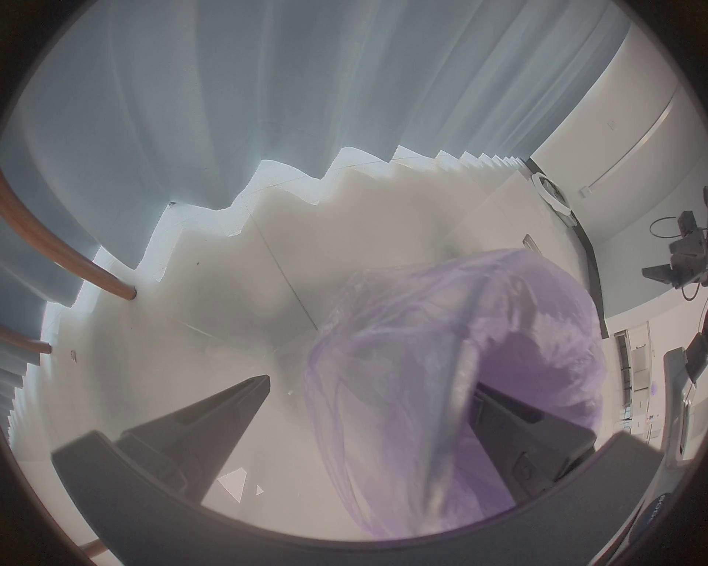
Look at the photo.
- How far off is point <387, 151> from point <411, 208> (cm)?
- Roughly 17.1 cm.
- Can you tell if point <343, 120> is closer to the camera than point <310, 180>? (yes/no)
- Yes.
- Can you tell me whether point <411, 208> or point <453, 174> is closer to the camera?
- Point <411, 208>.
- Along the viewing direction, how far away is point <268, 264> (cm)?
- Roughly 31.3 cm.
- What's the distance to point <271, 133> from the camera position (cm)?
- Roughly 29.7 cm.
